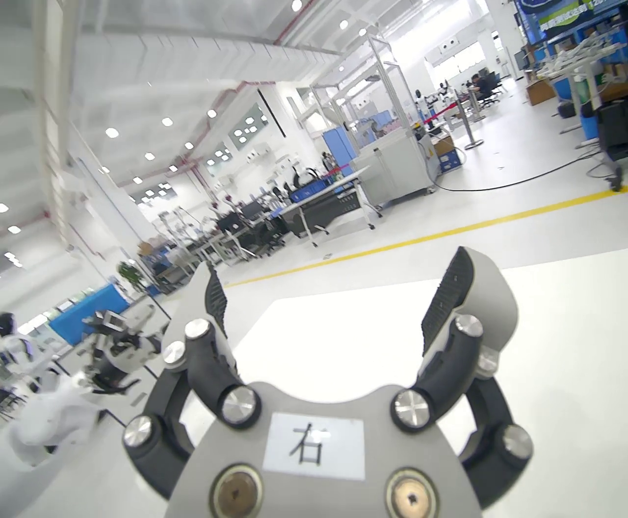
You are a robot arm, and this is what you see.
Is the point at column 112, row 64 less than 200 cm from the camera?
No
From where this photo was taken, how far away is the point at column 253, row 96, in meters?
5.803
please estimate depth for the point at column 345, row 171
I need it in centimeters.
364.5
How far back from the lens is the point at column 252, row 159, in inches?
243.3
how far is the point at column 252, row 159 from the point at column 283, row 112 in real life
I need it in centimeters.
146.6
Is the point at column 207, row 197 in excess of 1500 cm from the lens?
No
